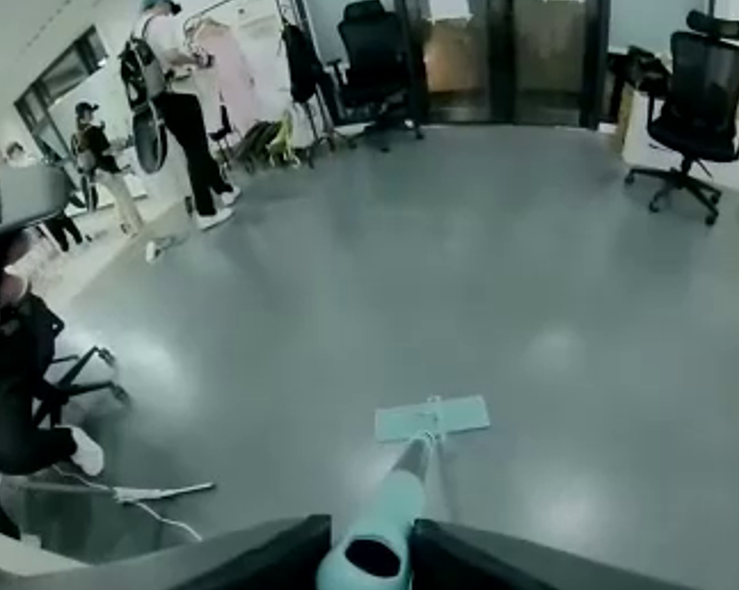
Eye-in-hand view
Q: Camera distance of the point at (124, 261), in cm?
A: about 245.4 cm
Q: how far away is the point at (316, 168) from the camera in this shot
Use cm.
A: about 281.2 cm
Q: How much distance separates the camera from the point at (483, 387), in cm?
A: about 110.8 cm
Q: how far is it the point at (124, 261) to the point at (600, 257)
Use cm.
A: about 318.1 cm
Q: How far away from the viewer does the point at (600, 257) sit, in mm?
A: about 1466 mm
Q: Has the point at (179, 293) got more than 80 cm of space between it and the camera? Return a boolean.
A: true
